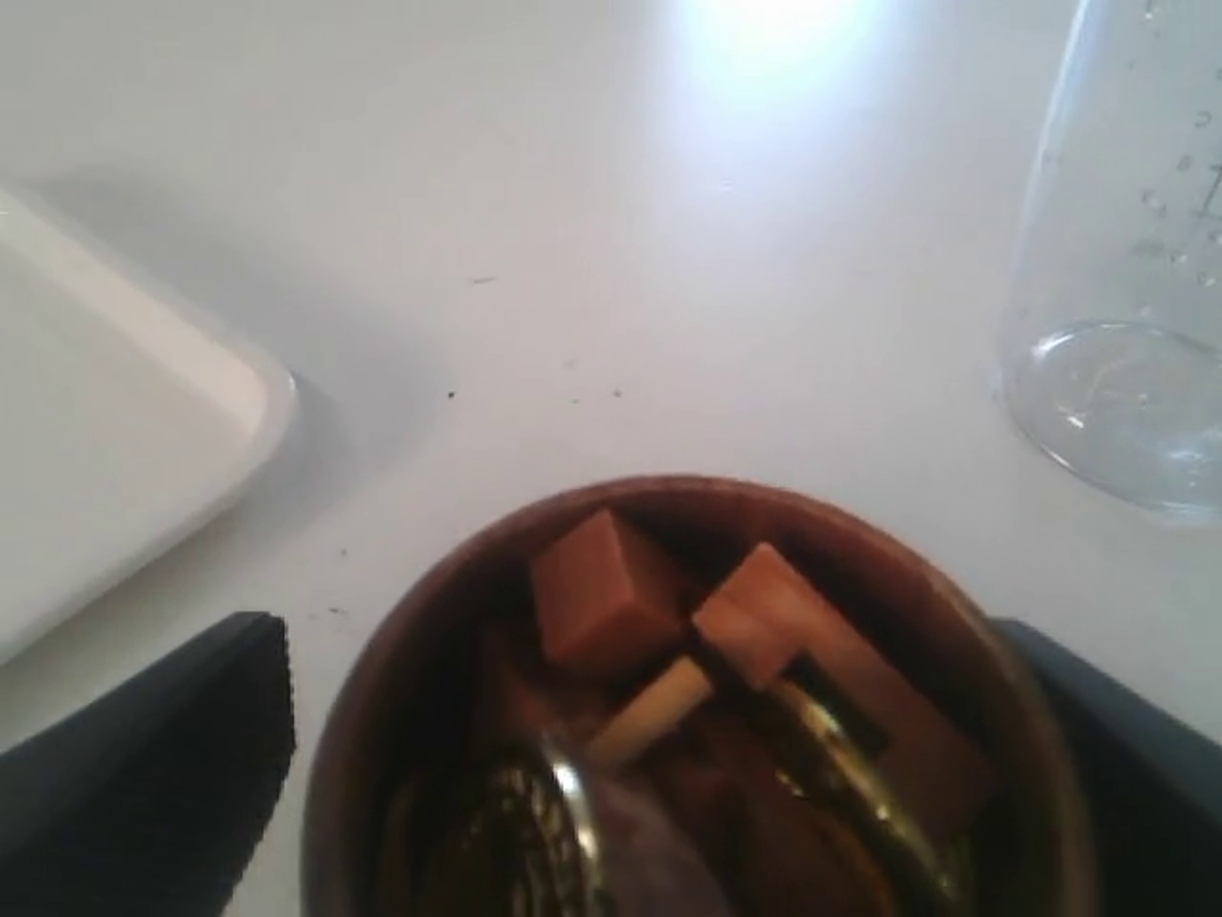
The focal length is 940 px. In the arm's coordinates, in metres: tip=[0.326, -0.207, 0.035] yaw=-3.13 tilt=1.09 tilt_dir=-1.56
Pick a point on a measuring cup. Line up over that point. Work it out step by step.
Measuring cup: at (1114, 319)
Spot straight below the gripper: (618, 794)
Error right in the image ~ 0.100 m
Error up in the image ~ 0.086 m
Image right, in the arm's axes = (cos(yaw), sin(yaw)) = (cos(-3.13), sin(-3.13)) = (-1.000, -0.012)
Image up, in the arm's axes = (-sin(yaw), cos(yaw)) = (0.012, -1.000)
Move = error right * image right + error up * image up = 0.100 * (-1.000, -0.012) + 0.086 * (0.012, -1.000) = (-0.099, -0.087) m
Target = tip + move = (0.326, -0.207) + (-0.099, -0.087) = (0.227, -0.294) m
Distance to move = sqrt((-0.099)**2 + (-0.087)**2) = 0.132 m
Lined up before moving (within 0.02 m)? 0.132 >= 0.02, so no
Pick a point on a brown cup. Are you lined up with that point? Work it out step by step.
Brown cup: at (974, 686)
Spot straight below the gripper: (618, 794)
Error right in the image ~ 0.036 m
Error up in the image ~ -0.012 m, after correcting for the viewing angle (in raw pixels, the point is above the landing spot)
Image right, in the arm's axes = (cos(yaw), sin(yaw)) = (cos(-3.13), sin(-3.13)) = (-1.000, -0.012)
Image up, in the arm's axes = (-sin(yaw), cos(yaw)) = (0.012, -1.000)
Move = error right * image right + error up * image up = 0.036 * (-1.000, -0.012) + (-0.012) * (0.012, -1.000) = (-0.036, 0.012) m
Target = tip + move = (0.326, -0.207) + (-0.036, 0.012) = (0.290, -0.195) m
Distance to move = sqrt((-0.036)**2 + 0.012**2) = 0.038 m
Lined up (within 0.02 m)? 0.038 >= 0.02, so no
